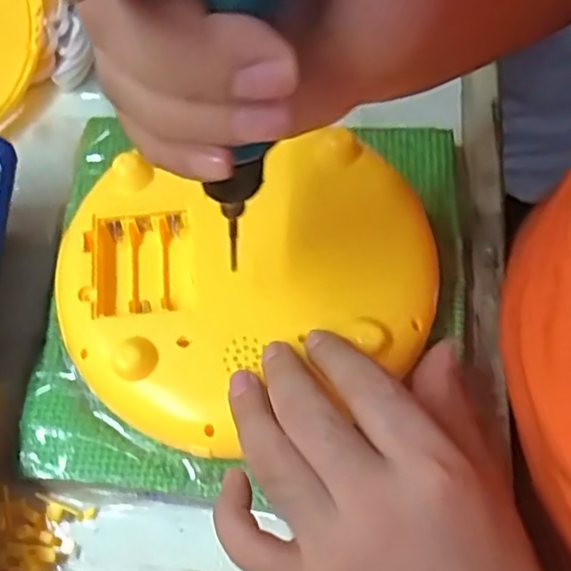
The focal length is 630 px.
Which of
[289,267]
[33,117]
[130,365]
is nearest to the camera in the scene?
[130,365]

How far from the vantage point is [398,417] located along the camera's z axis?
0.23 m

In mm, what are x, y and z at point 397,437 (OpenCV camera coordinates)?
(39, 55, 226)

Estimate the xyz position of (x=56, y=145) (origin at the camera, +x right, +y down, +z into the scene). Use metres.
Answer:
(-0.148, -0.088, 0.416)

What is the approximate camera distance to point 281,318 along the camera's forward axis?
292 mm

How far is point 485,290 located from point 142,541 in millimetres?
225

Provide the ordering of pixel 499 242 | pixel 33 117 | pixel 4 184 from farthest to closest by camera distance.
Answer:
pixel 33 117 → pixel 499 242 → pixel 4 184

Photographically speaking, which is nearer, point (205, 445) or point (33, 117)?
point (205, 445)

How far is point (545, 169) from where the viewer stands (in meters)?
1.07

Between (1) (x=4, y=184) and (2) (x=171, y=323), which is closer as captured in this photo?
(2) (x=171, y=323)

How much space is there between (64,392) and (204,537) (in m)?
0.10

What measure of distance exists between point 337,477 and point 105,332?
0.430 feet

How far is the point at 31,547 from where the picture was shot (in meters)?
0.28

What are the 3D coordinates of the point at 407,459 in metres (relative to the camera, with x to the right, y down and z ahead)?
(0.042, 0.061, 0.221)

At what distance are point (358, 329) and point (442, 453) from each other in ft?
0.25

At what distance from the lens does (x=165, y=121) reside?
0.18 metres

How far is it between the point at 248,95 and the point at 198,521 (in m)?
0.21

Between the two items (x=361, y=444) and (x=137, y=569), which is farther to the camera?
(x=137, y=569)

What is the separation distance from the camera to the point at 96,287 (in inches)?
11.87

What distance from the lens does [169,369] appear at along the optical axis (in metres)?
0.28

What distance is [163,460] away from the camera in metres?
0.30

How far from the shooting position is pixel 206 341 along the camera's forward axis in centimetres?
28.6
